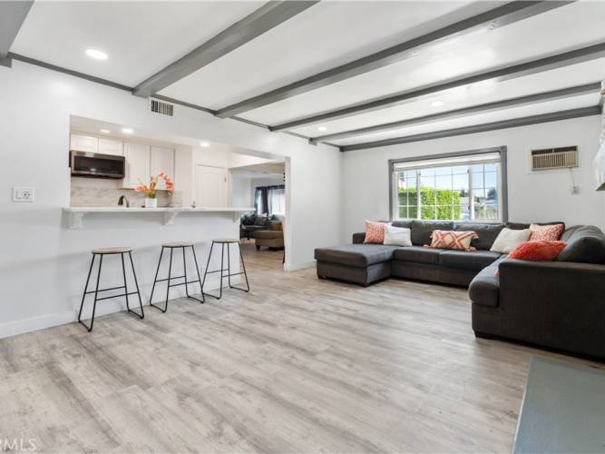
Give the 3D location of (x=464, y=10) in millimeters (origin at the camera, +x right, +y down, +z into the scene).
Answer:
(1117, -1482, 2135)

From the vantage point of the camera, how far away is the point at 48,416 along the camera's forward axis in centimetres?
169

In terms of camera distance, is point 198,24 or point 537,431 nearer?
point 537,431

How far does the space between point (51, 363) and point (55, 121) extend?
2140 mm

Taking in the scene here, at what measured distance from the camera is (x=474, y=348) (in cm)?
234

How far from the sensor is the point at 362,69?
2883mm

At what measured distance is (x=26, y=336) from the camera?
2.83 m

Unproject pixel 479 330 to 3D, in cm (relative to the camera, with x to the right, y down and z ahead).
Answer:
(144, 84, 252)

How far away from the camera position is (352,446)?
1.39 meters

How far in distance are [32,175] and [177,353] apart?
2104mm

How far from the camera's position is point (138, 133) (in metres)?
3.78

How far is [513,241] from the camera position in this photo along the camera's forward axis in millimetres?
4248

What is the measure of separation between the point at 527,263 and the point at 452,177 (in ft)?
11.2

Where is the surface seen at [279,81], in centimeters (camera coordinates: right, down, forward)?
(-23, -153, 338)

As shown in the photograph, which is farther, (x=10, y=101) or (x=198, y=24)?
(x=10, y=101)

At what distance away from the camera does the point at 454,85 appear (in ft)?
10.7

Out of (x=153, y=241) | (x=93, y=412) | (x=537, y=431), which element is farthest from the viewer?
(x=153, y=241)

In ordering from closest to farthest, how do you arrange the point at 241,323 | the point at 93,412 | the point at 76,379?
the point at 93,412 < the point at 76,379 < the point at 241,323

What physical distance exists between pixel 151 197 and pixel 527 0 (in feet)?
12.3

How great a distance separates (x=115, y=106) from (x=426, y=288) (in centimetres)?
425

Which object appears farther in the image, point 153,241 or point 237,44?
point 153,241

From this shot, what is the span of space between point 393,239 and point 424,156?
1.64 m

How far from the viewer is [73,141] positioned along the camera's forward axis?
5.30 meters
